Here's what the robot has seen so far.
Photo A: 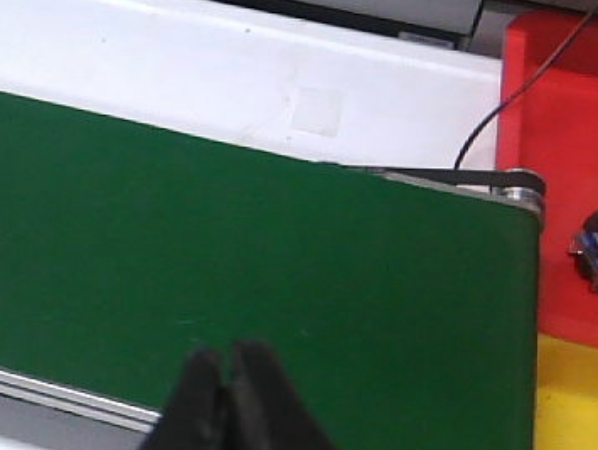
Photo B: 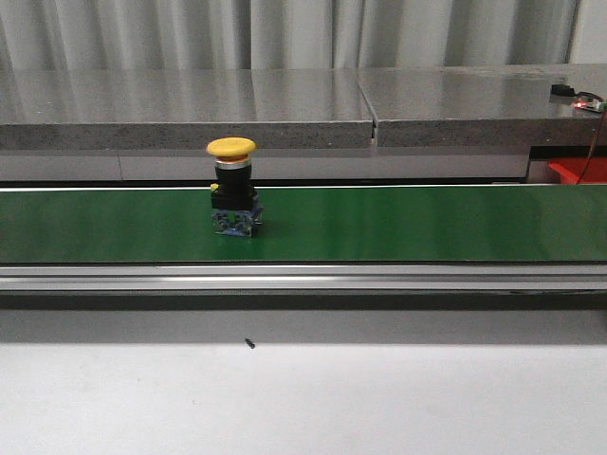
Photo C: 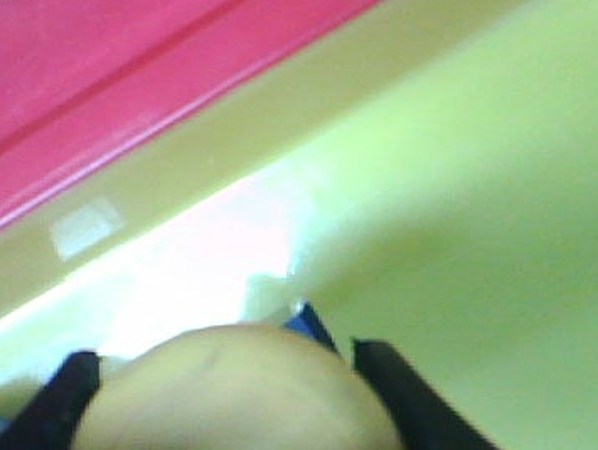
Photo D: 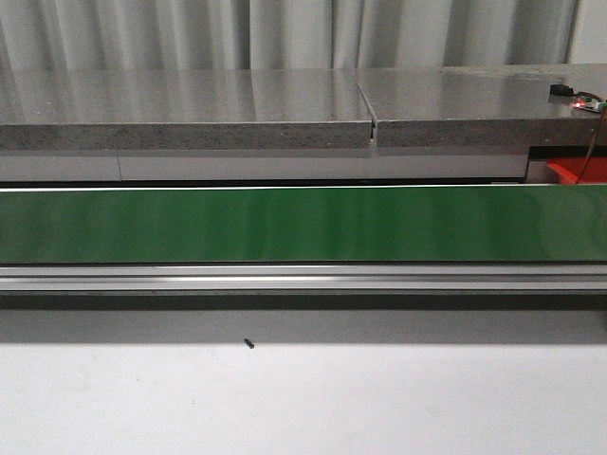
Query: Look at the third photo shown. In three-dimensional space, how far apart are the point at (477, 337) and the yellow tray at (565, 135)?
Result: 1.8 in
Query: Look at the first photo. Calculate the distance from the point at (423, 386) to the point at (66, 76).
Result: 12.5 in
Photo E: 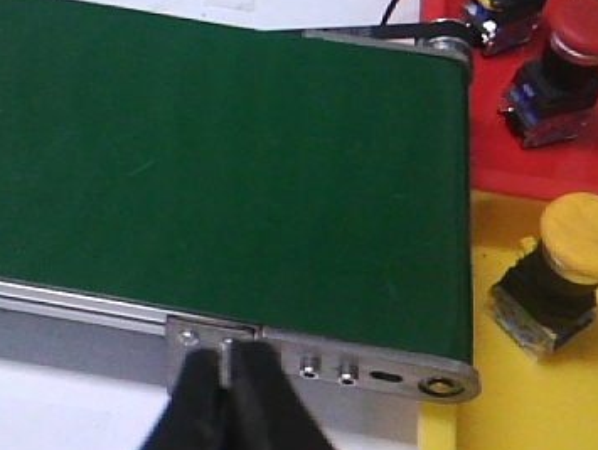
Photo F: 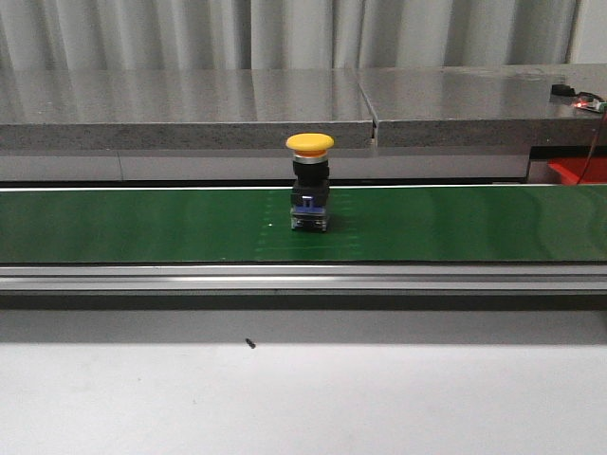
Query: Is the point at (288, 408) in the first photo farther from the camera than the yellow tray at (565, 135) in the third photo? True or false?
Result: false
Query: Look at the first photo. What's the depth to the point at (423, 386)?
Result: 13.9 in
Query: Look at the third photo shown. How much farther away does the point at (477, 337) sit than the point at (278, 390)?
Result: 3.6 in
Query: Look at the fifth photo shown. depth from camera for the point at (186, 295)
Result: 11.8 in
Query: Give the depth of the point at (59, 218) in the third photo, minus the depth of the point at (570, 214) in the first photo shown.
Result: -12.9 in
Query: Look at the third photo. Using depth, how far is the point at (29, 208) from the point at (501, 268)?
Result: 3.9 in
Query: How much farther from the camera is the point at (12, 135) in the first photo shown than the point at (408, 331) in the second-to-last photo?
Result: 4.4 in
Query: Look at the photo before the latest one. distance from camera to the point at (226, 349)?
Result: 11.9 in
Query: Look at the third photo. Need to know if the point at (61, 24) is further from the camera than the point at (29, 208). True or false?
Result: true
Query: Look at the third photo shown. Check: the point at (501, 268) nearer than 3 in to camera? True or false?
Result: false
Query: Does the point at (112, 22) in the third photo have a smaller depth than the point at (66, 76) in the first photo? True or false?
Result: true
